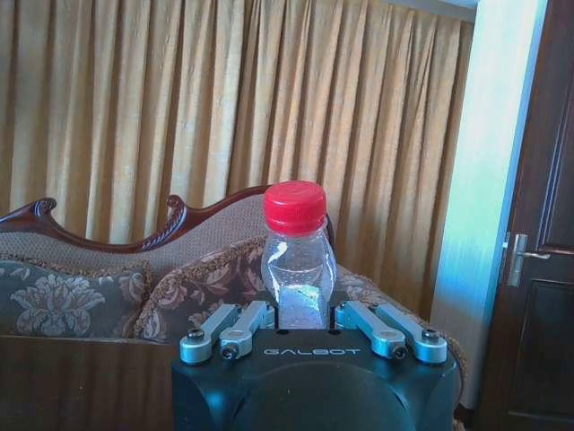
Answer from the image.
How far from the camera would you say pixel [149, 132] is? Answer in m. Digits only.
2.11
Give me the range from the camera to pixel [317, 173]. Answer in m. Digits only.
2.34
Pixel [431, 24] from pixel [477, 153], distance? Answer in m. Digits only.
1.11
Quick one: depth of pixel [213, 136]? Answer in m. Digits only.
2.16
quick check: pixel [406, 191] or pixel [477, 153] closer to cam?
pixel [477, 153]
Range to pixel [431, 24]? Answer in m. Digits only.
2.37
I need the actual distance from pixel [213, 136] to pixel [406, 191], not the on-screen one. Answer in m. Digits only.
1.37
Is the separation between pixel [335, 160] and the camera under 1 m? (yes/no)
No
